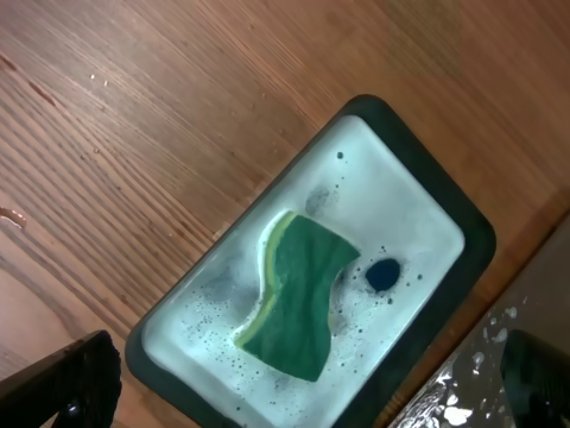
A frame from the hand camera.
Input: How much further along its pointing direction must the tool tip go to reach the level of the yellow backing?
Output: Roughly 17.6 centimetres ahead of the tips.
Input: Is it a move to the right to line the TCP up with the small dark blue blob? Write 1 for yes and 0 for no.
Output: 1
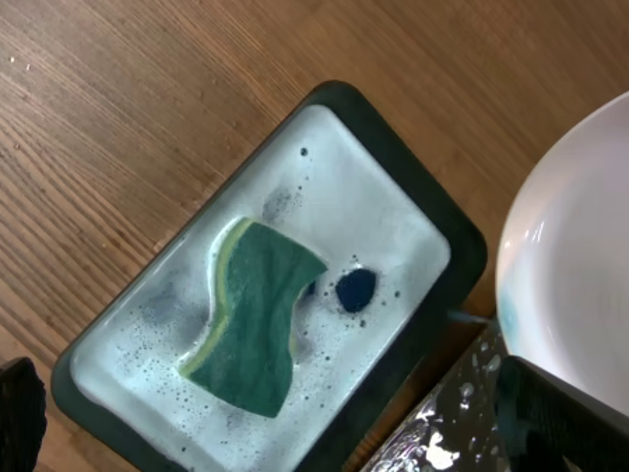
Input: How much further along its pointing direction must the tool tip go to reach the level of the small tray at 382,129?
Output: Roughly 27.8 centimetres ahead of the tips.
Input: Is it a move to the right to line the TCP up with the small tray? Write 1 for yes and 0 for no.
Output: 1
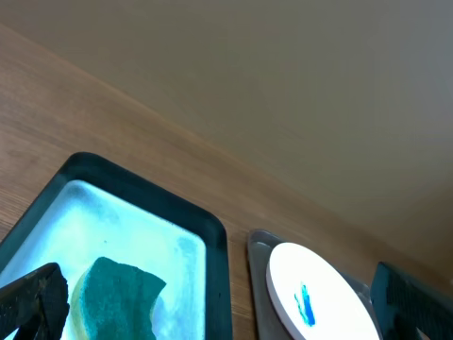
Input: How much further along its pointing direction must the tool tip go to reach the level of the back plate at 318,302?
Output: Roughly 22.7 centimetres ahead of the tips.
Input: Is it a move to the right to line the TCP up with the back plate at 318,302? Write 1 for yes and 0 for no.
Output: 1
